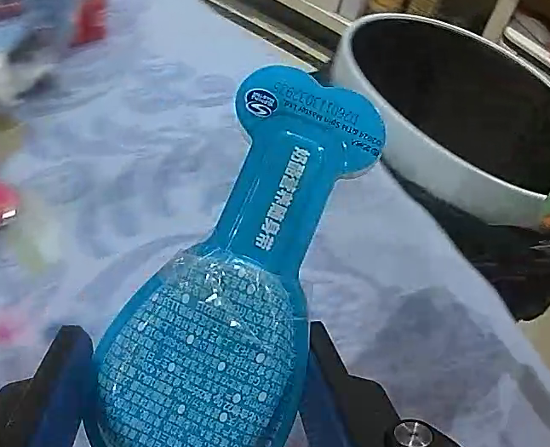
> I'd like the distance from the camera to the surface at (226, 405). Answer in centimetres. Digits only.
9.6
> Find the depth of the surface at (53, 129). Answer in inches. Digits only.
8.8
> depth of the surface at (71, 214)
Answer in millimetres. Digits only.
199
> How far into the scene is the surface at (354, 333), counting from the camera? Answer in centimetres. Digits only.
20.3
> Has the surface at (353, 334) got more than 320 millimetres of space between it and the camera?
No.
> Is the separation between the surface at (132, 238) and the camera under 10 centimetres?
No.
